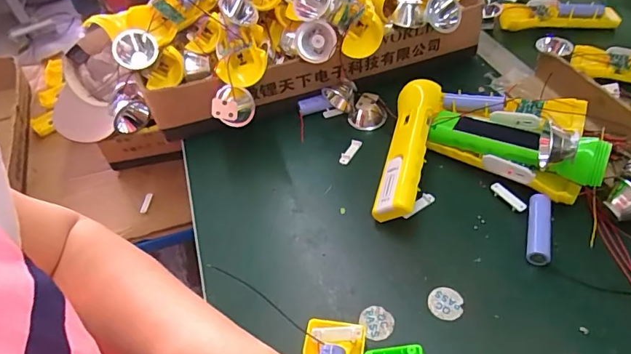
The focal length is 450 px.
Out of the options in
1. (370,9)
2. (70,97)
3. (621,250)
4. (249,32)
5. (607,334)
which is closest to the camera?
(607,334)

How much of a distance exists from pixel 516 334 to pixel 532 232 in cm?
9.3

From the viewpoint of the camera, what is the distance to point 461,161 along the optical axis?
44.5 centimetres

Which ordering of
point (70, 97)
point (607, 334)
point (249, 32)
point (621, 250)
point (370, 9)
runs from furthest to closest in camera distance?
point (70, 97) > point (249, 32) > point (370, 9) > point (621, 250) > point (607, 334)

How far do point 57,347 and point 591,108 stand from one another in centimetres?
48.6

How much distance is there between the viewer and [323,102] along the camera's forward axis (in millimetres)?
524

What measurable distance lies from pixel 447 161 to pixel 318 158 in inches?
5.36

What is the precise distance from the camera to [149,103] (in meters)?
0.492

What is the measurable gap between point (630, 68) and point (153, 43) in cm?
55.8

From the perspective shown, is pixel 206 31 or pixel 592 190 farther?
pixel 206 31

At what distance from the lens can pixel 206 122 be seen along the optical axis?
1.630 ft

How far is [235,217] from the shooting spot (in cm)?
44.3

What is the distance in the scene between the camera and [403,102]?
0.467 metres

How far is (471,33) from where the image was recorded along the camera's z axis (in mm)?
547

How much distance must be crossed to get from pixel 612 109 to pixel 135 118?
505 millimetres

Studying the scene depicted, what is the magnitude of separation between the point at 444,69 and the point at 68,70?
640mm

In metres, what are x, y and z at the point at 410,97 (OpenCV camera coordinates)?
(0.101, -0.085, 0.466)

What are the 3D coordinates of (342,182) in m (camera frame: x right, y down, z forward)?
(0.028, 0.005, 0.453)

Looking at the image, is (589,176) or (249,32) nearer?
(589,176)

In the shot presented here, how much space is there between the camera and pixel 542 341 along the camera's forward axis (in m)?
0.324

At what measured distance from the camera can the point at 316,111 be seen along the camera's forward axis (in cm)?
53.2

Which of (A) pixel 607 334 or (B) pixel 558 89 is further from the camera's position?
(B) pixel 558 89

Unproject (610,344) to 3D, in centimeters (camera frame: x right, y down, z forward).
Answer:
(21.2, 12.1, 31.6)
